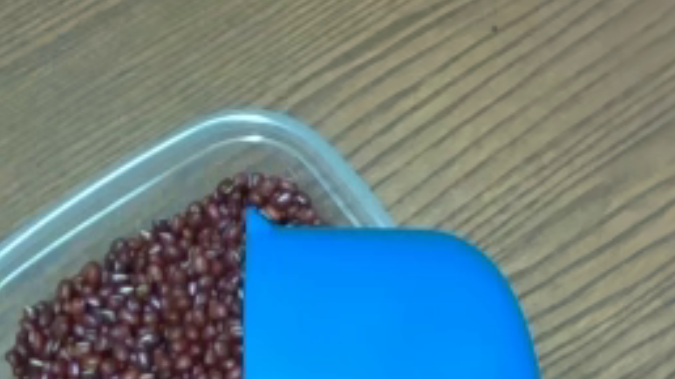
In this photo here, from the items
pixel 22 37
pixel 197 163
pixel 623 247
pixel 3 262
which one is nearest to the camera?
pixel 3 262

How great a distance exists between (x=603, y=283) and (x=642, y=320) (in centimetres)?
2.2

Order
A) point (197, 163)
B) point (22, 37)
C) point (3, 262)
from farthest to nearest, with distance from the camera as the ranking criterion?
point (22, 37)
point (197, 163)
point (3, 262)

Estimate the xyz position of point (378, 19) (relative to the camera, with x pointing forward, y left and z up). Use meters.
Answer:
(0.415, -0.018, 0.079)

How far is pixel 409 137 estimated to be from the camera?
392 millimetres

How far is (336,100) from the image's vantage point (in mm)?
398

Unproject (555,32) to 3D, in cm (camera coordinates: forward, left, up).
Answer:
(41.3, -10.1, 7.2)

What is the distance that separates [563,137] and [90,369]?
23.0cm

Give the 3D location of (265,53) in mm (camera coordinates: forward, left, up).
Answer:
(407, 35, 63)

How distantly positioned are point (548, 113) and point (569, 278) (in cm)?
7.8

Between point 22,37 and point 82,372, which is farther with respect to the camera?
point 22,37

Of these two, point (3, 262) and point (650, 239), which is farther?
point (650, 239)

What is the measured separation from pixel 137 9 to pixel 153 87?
0.043 m

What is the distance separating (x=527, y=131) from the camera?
0.394m

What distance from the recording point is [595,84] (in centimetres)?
40.4

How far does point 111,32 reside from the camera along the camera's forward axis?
41.0cm

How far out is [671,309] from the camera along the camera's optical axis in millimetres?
364

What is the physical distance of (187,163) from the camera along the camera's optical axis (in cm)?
31.8

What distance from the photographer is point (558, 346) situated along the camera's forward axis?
0.356m

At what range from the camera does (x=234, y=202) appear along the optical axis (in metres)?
0.333

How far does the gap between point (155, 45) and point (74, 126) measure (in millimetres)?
55

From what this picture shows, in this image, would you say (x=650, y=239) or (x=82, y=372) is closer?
(x=82, y=372)

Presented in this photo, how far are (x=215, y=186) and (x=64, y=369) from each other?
0.300 feet
